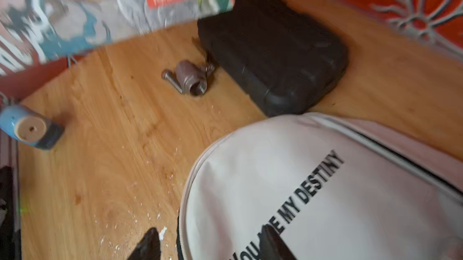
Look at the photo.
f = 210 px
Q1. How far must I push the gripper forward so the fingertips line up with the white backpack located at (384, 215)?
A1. 3.8 inches

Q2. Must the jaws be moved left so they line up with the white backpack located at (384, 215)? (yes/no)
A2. No

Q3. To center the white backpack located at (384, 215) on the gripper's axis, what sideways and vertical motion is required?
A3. Right by 7.2 inches; down by 3.8 inches

